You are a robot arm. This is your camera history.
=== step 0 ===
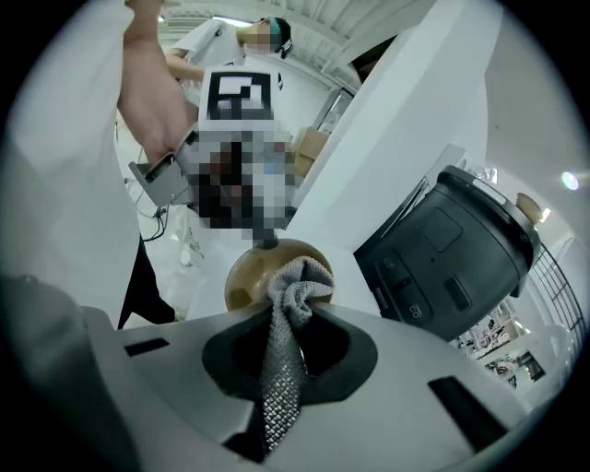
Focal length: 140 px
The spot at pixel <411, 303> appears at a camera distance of 39.1cm.
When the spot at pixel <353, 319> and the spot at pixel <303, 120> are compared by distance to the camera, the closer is the spot at pixel <353, 319>.
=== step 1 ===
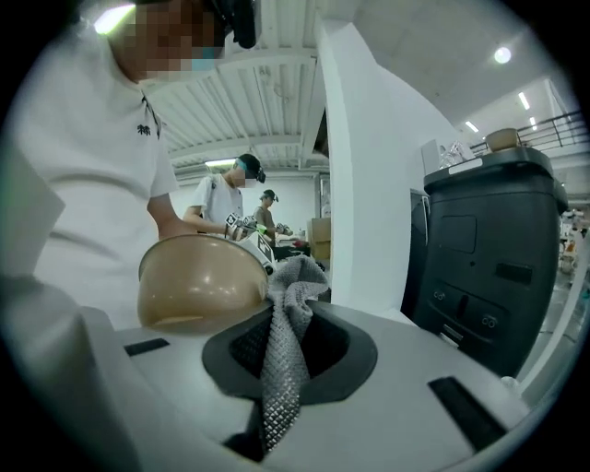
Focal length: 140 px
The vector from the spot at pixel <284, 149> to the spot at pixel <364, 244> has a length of 306.4cm.
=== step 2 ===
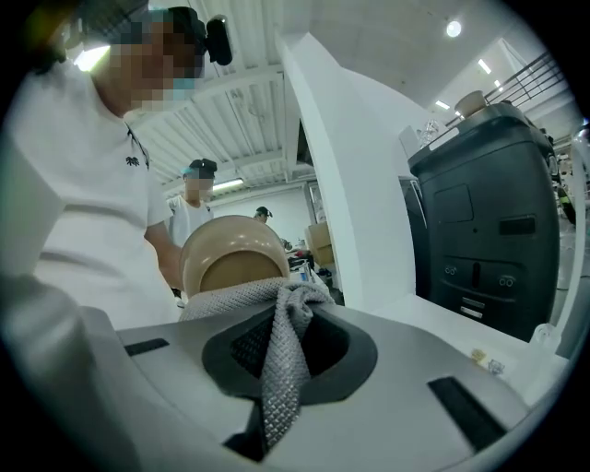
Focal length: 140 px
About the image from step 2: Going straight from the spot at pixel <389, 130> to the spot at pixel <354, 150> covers 177.4cm.
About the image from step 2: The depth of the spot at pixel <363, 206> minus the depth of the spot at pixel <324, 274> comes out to -158.7cm.
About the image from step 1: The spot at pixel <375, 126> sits 39.0cm from the camera.
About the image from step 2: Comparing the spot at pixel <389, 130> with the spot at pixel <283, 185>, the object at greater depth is the spot at pixel <283, 185>.
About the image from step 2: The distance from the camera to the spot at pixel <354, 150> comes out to 42.5cm.
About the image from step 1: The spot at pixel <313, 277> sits 11.4cm from the camera.
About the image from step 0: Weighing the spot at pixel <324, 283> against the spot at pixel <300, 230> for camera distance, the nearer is the spot at pixel <324, 283>.
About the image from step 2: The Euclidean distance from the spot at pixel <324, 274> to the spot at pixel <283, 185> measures 245.9cm.
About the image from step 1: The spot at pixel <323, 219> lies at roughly 152.9cm from the camera.
